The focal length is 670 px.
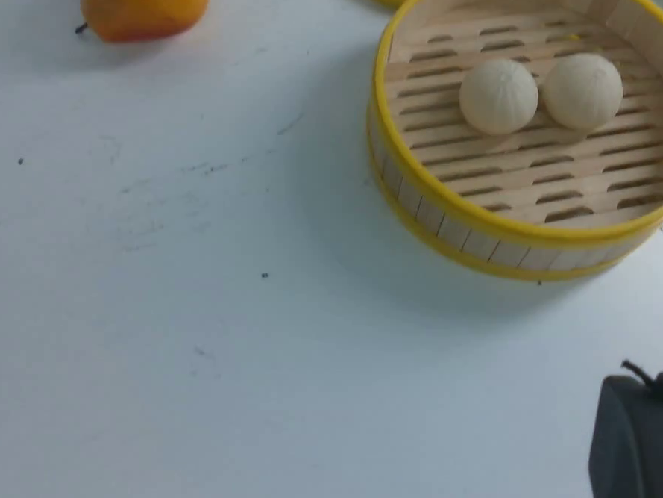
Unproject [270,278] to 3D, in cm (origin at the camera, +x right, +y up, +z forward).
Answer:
(-3.8, -1.9, 42.7)

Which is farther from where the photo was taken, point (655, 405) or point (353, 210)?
point (353, 210)

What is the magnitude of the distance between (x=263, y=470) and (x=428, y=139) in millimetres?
227

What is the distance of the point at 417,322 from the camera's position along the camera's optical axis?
41.7 cm

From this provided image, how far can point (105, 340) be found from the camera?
1.332 ft

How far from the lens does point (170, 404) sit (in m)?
0.391

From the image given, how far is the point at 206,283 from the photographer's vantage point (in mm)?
424

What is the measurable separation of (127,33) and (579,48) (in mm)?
313

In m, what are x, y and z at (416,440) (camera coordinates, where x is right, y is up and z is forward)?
(0.049, -0.111, 0.385)

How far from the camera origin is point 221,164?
0.462 m

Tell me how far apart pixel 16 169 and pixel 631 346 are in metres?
0.410

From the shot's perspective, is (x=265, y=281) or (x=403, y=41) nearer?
(x=265, y=281)

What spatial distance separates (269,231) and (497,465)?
0.200m

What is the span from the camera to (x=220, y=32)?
1.668 ft

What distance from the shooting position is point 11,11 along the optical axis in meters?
0.507

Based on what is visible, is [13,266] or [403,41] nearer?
[13,266]

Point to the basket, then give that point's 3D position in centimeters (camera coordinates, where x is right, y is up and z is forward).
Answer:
(467, 242), at (8.4, 0.4, 40.7)

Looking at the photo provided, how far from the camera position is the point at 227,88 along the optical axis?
19.22 inches
